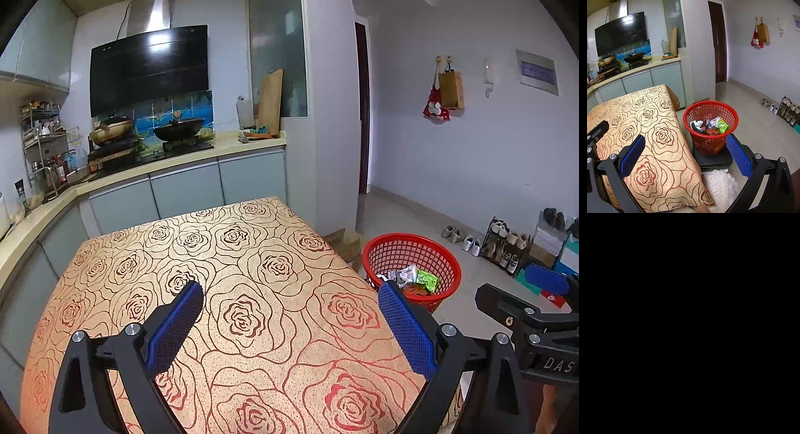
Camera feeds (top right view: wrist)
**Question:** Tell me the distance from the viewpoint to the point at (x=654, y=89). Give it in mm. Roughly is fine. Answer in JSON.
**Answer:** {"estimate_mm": 614}

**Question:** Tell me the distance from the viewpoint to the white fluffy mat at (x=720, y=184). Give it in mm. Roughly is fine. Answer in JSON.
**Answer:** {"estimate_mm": 238}

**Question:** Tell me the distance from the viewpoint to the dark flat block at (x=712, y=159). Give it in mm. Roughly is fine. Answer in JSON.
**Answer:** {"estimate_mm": 396}

